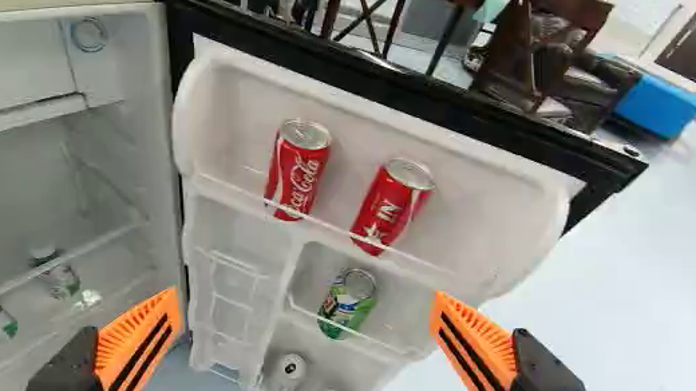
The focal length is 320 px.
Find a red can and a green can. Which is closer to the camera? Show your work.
Red can: pixel (400, 188), depth: about 30.4 cm
Green can: pixel (351, 297), depth: about 43.1 cm
Compare the depths: 30.4 < 43.1
Answer: red can
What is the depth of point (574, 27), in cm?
129.0
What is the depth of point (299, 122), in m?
0.34
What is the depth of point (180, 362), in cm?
80.5
